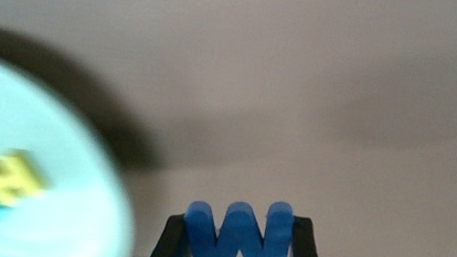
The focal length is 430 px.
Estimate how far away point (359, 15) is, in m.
0.21
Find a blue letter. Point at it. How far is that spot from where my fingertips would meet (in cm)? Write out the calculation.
Where the fingertips would meet: at (239, 253), depth ≈ 16.4 cm
Blue letter: at (214, 253), depth ≈ 14.4 cm
Ahead = object depth - fingertip depth = 14.4 - 16.4 = -2.0 cm
Right of the fingertips ≈ -0.7 cm
Down from the fingertips ≈ -0.8 cm
Distance = √(ahead² + right² + down²) = √((-2.0)² + (-0.7)² + (-0.8)²) = 2.3 cm
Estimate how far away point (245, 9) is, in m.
0.21
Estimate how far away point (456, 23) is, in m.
0.21
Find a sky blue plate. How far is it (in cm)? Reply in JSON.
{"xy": [72, 227], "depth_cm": 27.5}
